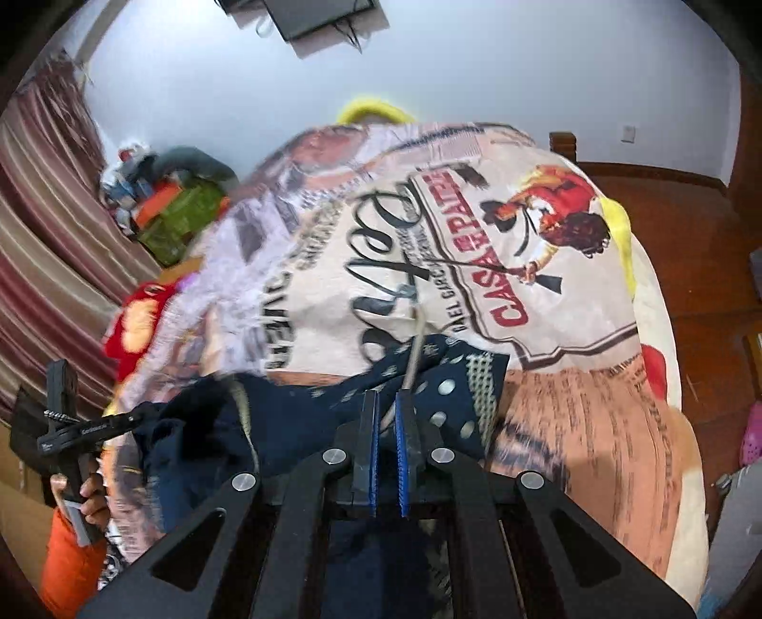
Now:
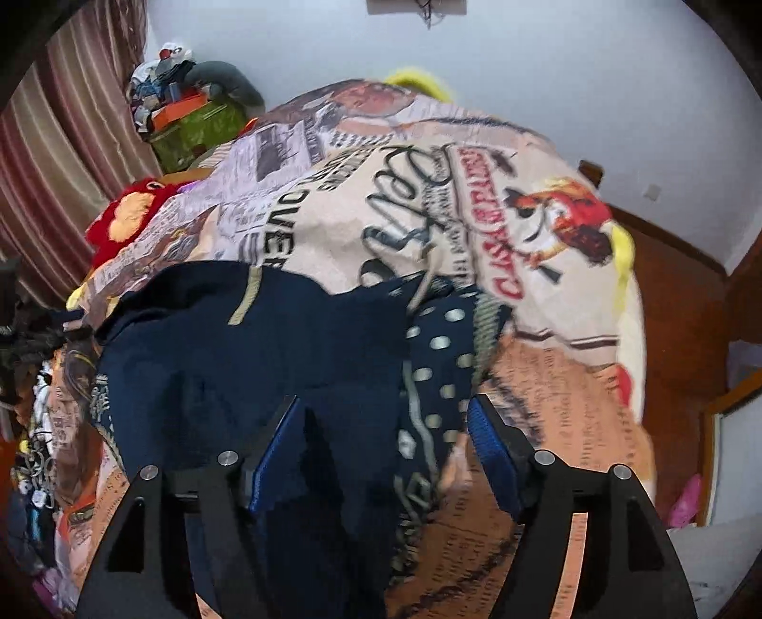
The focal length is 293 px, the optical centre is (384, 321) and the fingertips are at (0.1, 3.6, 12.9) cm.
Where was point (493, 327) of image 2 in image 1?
[489, 385]
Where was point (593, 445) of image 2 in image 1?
[624, 464]
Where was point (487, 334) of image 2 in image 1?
[487, 392]
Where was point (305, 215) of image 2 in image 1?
[293, 300]
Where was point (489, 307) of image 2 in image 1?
[481, 365]
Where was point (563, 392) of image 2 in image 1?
[584, 418]
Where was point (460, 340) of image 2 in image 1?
[458, 411]
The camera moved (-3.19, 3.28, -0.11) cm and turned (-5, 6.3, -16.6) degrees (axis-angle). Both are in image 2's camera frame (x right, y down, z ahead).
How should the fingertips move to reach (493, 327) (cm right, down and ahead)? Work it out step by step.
Same point in image 1: (489, 385)
Lens distortion: small
With the camera's turn undone = (489, 385) rotated by (5, -6.3, 16.6) degrees = (435, 379)
Shift in x = 435 - 493 = -58 px
Pixels from centre = 435 - 384 = 51 px
Depth = (focal length × move right - pixels from centre × move ahead) / shift = (293 × (-3.19) - 51 × (-0.11)) / (-58) = (-934.67 - (-5.61)) / (-58) = -929.06 / (-58) = 16.0 cm
Right of the camera ≈ 6.2 cm
Down from the camera ≈ 0.3 cm
From the fingertips = (right, down, depth) - fingertips = (6.2, 0.3, 16.0) - (0.1, 3.6, 12.9) = (6.1, -3.3, 3.1) cm
Would closing now pinch that exact spot? no
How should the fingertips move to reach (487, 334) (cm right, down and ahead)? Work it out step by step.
Same point in image 1: (487, 392)
Lens distortion: small
With the camera's turn undone = (487, 392) rotated by (5, -6.3, 16.6) degrees = (431, 385)
Shift in x = 431 - 487 = -56 px
Pixels from centre = 431 - 384 = 47 px
Depth = (focal length × move right - pixels from centre × move ahead) / shift = (293 × (-3.19) - 47 × (-0.11)) / (-56) = (-934.67 - (-5.17)) / (-56) = -929.5 / (-56) = 16.6 cm
Right of the camera ≈ 6.1 cm
Down from the camera ≈ 0.8 cm
From the fingertips = (right, down, depth) - fingertips = (6.1, 0.8, 16.6) - (0.1, 3.6, 12.9) = (6.0, -2.8, 3.7) cm
Would closing now pinch that exact spot? no
